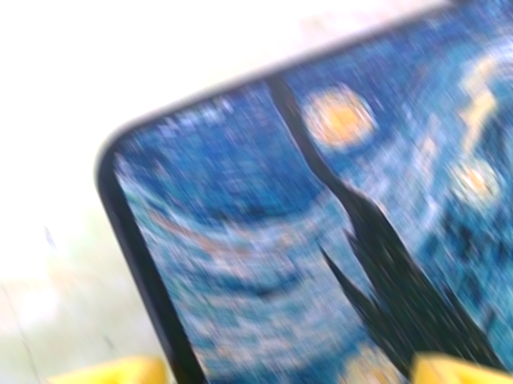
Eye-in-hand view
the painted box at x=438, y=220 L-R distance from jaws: right 4 centimeters
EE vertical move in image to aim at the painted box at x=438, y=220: up
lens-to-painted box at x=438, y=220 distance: 11 centimeters
